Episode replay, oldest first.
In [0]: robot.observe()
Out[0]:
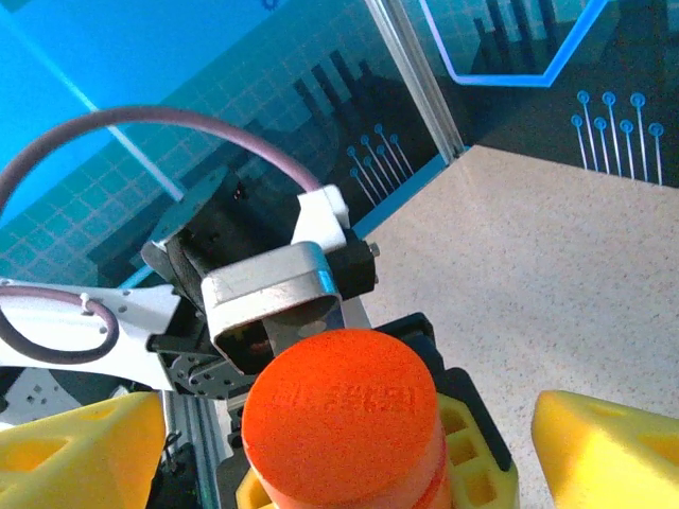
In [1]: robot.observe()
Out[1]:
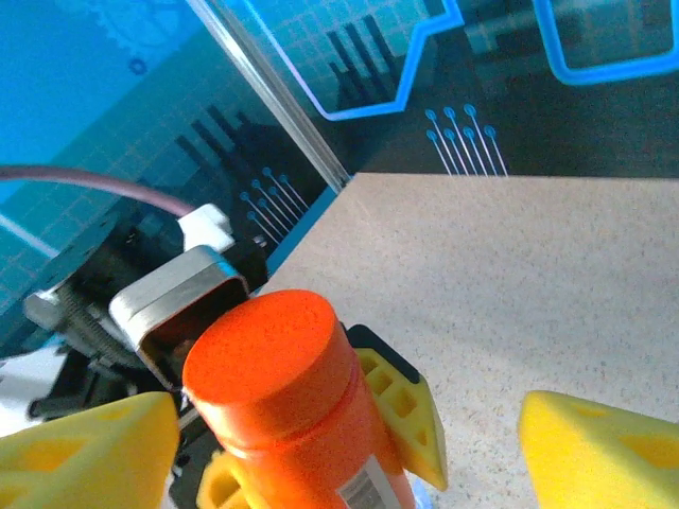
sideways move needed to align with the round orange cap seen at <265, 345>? 2.3 centimeters to the left.
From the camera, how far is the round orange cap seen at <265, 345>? Around 12.1 centimeters.
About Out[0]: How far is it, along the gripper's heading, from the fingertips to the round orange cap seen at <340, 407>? Around 0.8 centimeters.
